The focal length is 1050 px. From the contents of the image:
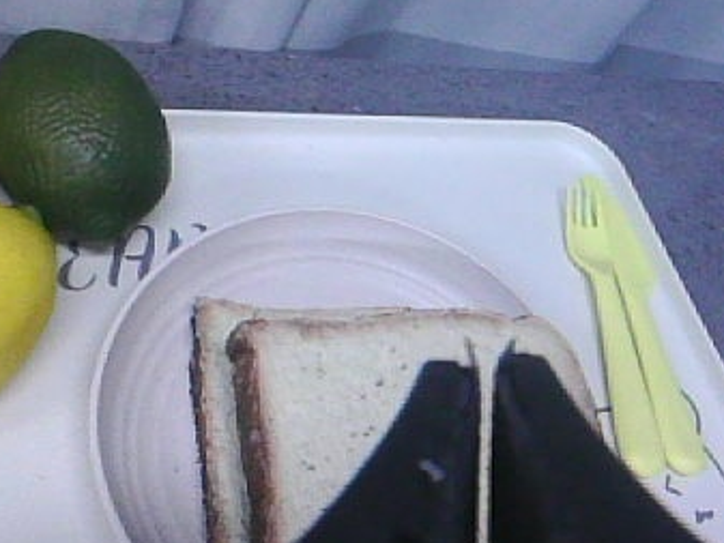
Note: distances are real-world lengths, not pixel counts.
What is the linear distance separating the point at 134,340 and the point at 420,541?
33.6 centimetres

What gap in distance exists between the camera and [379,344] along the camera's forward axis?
38.2 cm

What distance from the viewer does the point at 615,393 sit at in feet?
1.541

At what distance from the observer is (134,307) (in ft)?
1.304

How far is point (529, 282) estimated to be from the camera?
501mm

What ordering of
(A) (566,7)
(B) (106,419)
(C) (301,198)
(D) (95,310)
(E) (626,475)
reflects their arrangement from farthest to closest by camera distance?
(A) (566,7), (C) (301,198), (D) (95,310), (B) (106,419), (E) (626,475)

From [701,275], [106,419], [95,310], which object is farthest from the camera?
[701,275]

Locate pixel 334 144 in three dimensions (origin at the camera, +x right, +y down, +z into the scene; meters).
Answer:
(-0.014, -0.061, 0.507)

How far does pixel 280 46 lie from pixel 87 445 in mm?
241

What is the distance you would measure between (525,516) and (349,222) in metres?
0.378

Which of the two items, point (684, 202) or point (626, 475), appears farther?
point (684, 202)

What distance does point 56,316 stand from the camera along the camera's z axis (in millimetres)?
410

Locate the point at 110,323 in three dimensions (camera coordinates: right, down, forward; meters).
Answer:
(-0.094, 0.019, 0.417)

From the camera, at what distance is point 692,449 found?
0.469 metres

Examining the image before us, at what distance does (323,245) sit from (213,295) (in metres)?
0.055

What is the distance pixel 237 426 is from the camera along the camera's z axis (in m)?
0.385

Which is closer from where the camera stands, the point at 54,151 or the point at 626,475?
the point at 626,475

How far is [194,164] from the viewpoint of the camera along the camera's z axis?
0.472m

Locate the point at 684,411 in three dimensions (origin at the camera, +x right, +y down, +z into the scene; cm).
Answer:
(14.8, 6.5, 48.0)

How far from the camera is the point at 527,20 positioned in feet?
2.036

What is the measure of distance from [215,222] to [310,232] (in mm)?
40

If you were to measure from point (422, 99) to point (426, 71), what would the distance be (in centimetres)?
2.4

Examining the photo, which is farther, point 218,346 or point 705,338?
point 705,338
